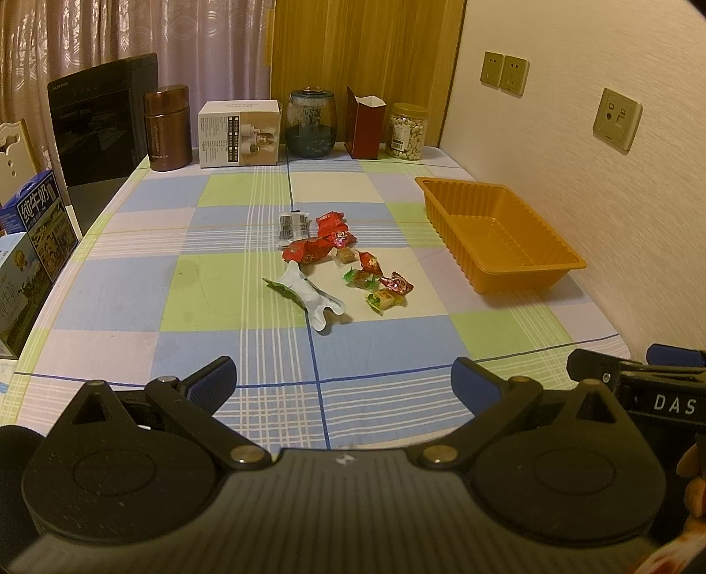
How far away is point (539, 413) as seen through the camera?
3.06 inches

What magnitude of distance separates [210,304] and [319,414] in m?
0.192

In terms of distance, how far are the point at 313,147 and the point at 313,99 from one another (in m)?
0.118

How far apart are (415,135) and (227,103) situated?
0.478m

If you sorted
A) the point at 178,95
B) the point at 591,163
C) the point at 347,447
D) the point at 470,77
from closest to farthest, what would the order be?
the point at 347,447 → the point at 591,163 → the point at 178,95 → the point at 470,77

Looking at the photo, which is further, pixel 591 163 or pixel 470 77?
pixel 470 77

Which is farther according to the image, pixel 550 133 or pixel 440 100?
pixel 440 100

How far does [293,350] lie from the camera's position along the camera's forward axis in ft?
1.132

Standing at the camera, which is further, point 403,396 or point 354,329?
point 354,329

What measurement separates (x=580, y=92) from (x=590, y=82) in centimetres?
3.3

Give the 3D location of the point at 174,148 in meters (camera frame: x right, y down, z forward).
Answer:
(-0.391, -0.302, 0.645)

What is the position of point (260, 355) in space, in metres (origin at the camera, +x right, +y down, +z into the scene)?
(-0.089, 0.079, 0.335)

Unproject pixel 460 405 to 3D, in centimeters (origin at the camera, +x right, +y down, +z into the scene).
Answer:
(11.8, 12.8, 30.5)

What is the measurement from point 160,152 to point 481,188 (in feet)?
2.298

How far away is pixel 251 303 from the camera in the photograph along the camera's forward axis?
1.283 feet

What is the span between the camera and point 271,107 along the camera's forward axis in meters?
0.664

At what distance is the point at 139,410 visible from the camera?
0.077 metres

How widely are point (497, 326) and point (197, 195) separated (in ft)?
1.865

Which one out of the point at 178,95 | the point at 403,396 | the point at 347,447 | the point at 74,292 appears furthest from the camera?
the point at 178,95

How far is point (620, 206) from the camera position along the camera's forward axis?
380 millimetres

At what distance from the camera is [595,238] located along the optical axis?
0.442 m

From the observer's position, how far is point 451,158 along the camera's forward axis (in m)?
0.884

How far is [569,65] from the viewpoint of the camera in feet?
1.328
